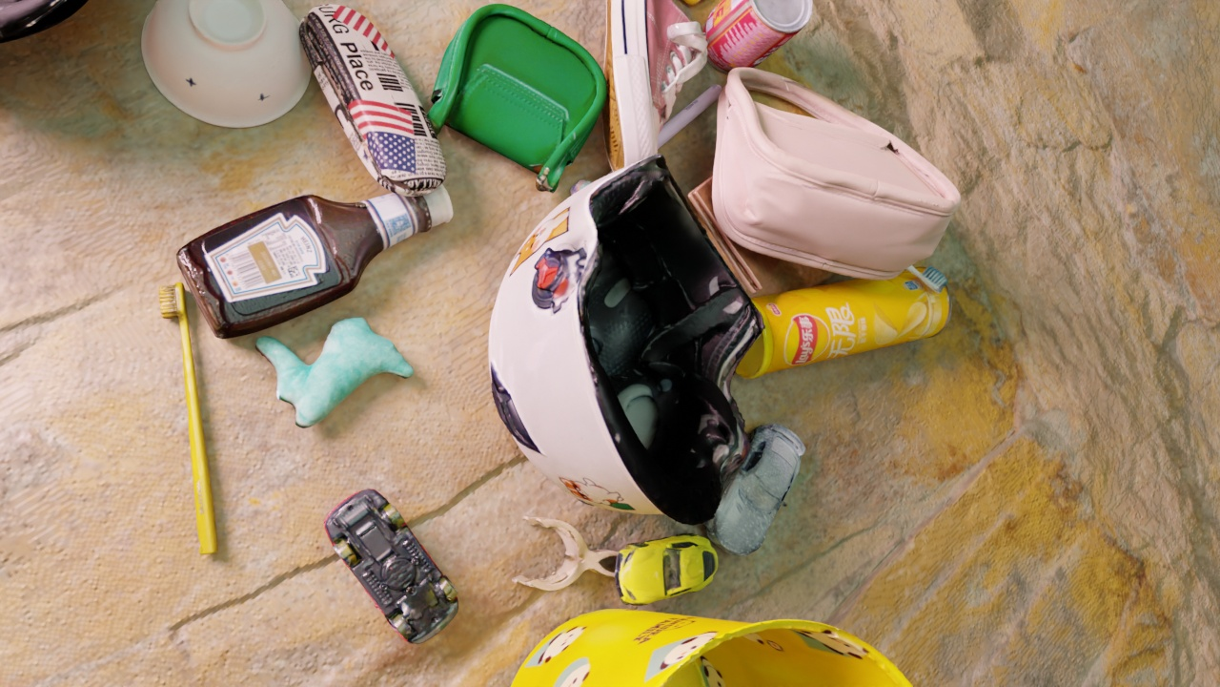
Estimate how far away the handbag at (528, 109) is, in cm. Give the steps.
Endpoints: (446, 48), (589, 133)
Real size ≈ 13.4 cm
Size in the image = √((589 - 446)² + (133 - 48)²) = 166 px
Focal length ≈ 870 px
Distance from the camera = focal length · real size / size in the image = 870 · 13.4 / 166 = 70.2 cm
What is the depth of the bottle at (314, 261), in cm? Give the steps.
Endpoints: (194, 296), (448, 195)
Real size ≈ 20.2 cm
Size in the image = √((448 - 194)² + (296 - 195)²) = 273 px
Distance from the camera = focal length · real size / size in the image = 870 · 20.2 / 273 = 64.4 cm
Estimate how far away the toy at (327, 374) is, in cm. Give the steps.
Endpoints: (277, 396), (390, 340)
Real size ≈ 9.2 cm
Size in the image = √((390 - 277)² + (396 - 340)²) = 126 px
Distance from the camera = focal length · real size / size in the image = 870 · 9.2 / 126 = 63.5 cm
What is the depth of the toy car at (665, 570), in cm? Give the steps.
Endpoints: (614, 578), (718, 559)
Real size ≈ 8.5 cm
Size in the image = √((718 - 614)² + (578 - 559)²) = 106 px
Distance from the camera = focal length · real size / size in the image = 870 · 8.5 / 106 = 69.8 cm
